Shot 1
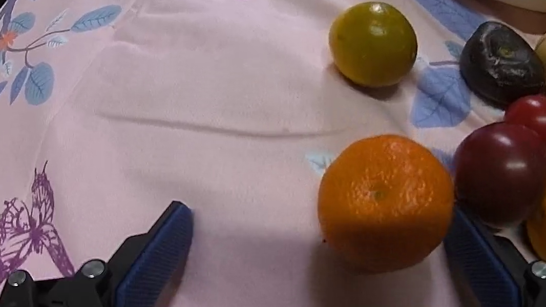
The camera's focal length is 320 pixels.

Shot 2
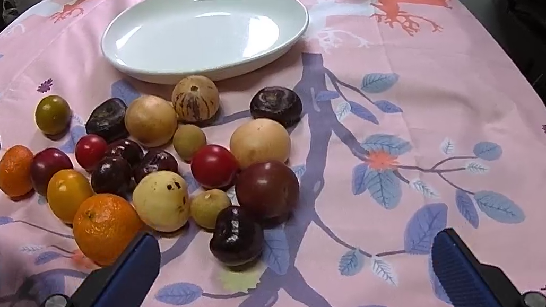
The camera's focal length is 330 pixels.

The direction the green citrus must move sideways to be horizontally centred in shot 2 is right.
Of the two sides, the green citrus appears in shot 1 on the right.
